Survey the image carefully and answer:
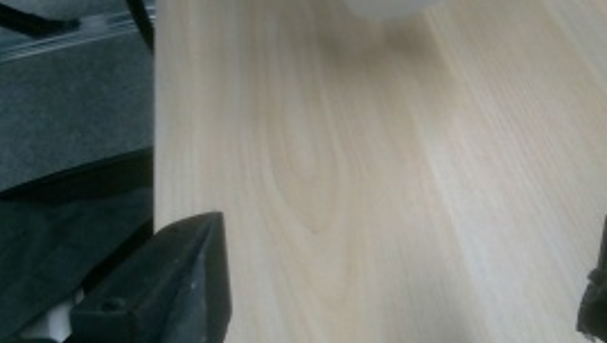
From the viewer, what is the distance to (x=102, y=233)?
33.3cm

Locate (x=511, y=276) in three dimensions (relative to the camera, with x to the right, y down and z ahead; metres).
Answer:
(0.070, 0.035, 0.156)

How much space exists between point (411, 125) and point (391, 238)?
0.053m

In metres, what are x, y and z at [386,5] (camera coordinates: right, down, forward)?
(0.034, -0.065, 0.196)

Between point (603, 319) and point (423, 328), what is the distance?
2.91 inches

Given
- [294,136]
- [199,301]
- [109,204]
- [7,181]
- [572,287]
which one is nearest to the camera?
[199,301]

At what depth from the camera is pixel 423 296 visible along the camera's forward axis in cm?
15.9

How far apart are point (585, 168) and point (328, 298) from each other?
0.355 ft

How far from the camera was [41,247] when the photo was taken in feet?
1.075

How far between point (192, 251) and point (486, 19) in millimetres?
199

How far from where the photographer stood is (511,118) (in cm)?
19.4

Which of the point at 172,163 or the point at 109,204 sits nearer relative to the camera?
the point at 172,163

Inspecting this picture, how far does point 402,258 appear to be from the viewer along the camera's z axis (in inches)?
6.62

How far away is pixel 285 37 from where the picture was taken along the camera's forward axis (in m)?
0.245

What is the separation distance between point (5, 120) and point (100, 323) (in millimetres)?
1293

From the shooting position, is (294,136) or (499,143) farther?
(294,136)

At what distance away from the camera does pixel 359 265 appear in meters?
0.170

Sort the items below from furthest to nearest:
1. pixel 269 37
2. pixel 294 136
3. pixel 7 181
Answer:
1. pixel 7 181
2. pixel 269 37
3. pixel 294 136

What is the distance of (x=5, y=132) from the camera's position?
1.166 meters

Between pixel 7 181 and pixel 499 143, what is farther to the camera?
pixel 7 181

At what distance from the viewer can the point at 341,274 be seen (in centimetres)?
16.9

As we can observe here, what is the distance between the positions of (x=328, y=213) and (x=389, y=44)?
0.093 meters

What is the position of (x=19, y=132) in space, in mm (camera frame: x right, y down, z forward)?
(-615, -83, 1159)
